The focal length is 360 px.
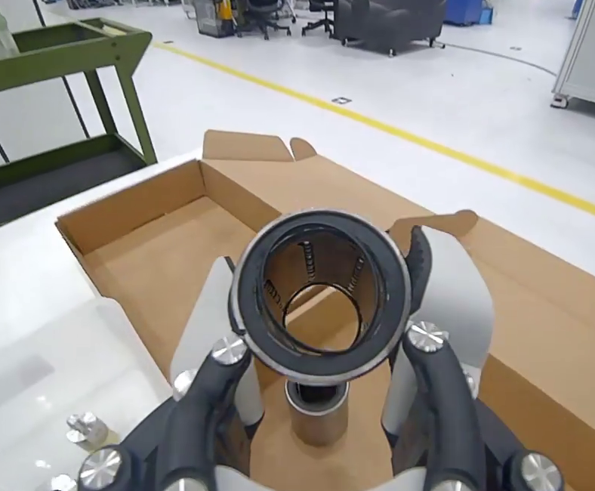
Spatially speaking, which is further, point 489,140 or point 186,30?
point 186,30

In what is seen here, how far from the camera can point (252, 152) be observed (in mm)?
647

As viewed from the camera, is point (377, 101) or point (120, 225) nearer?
point (120, 225)

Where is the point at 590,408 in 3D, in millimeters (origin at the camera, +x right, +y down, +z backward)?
(235, 131, -253)

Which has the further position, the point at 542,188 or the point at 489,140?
the point at 489,140

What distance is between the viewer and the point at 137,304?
46.0 centimetres

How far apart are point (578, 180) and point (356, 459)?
6.394 feet

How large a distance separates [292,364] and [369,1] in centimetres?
393.8

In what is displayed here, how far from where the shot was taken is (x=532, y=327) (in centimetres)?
35.0

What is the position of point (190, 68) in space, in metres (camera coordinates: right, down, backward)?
(-0.920, -1.522, -3.235)

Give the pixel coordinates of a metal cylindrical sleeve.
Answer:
[323,294]

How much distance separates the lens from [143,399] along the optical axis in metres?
0.368

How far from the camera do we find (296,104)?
8.194 ft

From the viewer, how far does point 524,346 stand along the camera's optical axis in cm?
31.3

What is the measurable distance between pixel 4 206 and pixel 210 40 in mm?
3708

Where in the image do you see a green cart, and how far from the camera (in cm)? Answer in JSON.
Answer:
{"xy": [16, 72], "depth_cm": 74.1}

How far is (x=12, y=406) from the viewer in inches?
13.15

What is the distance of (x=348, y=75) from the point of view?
9.734ft

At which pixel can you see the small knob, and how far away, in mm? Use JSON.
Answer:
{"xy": [84, 424], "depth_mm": 307}

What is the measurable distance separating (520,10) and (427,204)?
569.3 centimetres
